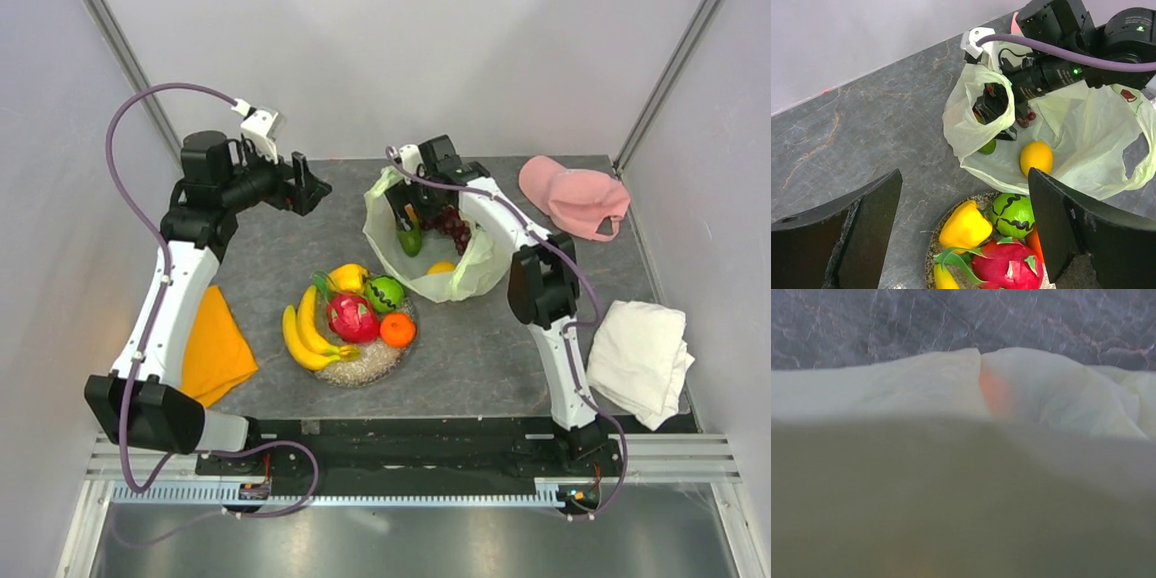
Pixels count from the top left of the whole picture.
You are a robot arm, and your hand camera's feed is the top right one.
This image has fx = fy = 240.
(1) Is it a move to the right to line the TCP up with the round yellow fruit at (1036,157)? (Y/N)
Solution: Y.
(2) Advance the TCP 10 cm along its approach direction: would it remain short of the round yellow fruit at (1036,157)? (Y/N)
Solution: Y.
